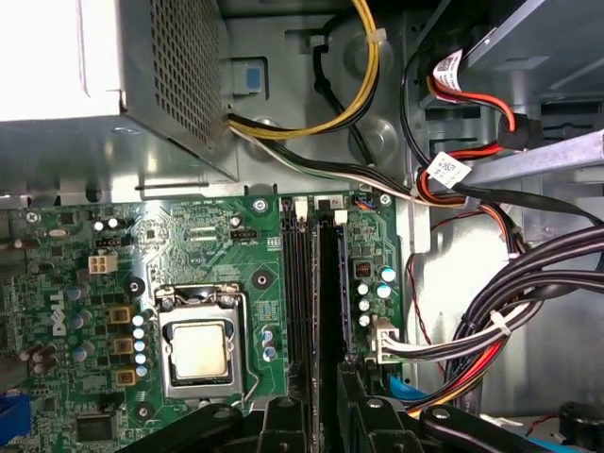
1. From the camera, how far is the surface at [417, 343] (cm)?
23.3cm
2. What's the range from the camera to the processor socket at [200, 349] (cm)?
21.5cm
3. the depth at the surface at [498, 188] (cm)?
15.6cm
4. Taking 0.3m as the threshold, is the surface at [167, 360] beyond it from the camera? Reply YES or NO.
NO
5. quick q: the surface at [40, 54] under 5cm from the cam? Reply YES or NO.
NO
